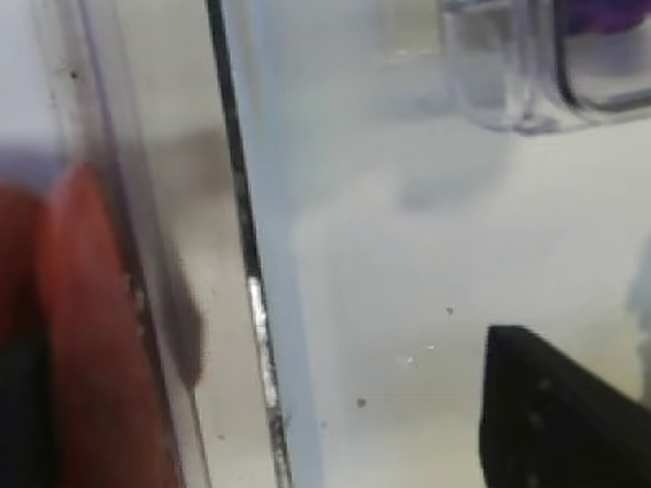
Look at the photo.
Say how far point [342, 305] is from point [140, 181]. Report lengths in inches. 2.1 in
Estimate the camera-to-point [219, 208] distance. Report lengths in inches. 6.6 in
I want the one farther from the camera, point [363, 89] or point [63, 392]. point [363, 89]
